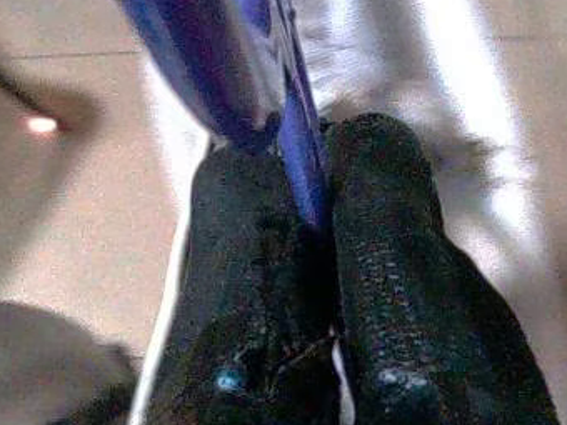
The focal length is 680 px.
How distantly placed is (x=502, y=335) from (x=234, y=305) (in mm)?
25

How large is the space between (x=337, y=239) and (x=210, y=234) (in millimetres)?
14

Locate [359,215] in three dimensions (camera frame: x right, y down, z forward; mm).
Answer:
(8, 0, 72)

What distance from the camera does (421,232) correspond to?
7.0 centimetres

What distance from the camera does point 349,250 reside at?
0.227 ft

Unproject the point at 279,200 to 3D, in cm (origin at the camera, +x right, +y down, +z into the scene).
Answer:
(0.0, -0.1, 7.6)

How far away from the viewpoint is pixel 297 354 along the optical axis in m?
0.065

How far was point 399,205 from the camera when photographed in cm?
7.3

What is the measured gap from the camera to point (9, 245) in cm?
104.3

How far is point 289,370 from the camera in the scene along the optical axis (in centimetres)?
6.4

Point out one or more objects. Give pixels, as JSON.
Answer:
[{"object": "purple hanger", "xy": [247, 29]}]

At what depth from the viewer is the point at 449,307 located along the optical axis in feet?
0.209

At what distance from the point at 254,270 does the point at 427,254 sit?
1.7cm

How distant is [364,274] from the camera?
6.6cm
